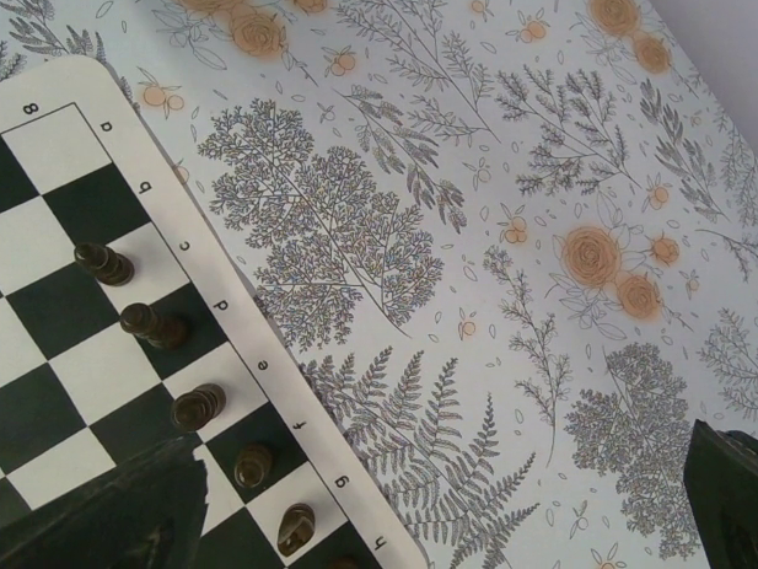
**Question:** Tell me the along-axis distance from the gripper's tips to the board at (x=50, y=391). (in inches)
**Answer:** 4.9 in.

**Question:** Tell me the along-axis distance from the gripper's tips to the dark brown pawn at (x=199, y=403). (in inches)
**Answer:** 4.1 in.

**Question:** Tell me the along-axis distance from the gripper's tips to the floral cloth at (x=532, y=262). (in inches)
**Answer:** 8.9 in.

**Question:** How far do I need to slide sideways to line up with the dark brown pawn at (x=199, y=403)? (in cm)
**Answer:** 10.9 cm left.

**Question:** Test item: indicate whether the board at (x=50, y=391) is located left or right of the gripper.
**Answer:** Left.

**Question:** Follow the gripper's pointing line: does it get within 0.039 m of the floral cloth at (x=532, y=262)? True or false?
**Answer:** False.

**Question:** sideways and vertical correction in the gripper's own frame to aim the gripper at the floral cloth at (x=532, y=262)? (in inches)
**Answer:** 1.8 in right and 2.3 in down.

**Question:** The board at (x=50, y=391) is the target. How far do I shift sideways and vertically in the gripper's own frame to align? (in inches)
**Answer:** 7.6 in left and 3.3 in down.

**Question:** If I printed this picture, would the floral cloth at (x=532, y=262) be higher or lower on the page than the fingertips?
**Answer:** Higher.

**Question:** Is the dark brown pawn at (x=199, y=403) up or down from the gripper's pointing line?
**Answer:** Down.

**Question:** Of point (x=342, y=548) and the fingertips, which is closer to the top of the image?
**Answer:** The fingertips.

